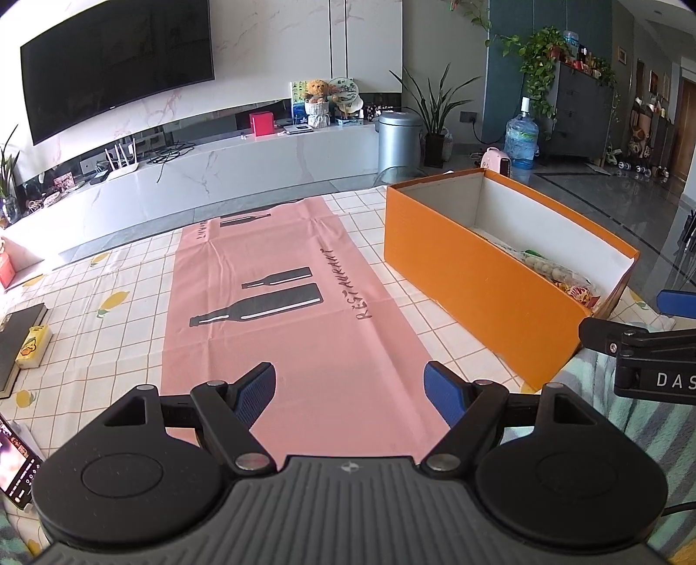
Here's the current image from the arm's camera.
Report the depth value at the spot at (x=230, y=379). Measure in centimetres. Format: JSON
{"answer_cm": 30.5}

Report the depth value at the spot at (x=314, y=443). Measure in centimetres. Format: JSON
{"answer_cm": 25.3}

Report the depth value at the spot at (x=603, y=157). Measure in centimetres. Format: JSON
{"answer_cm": 243.6}

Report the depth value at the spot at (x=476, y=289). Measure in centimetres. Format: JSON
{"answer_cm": 32.0}

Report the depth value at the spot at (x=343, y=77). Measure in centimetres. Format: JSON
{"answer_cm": 166.4}

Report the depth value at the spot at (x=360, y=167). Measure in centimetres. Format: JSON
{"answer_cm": 182.4}

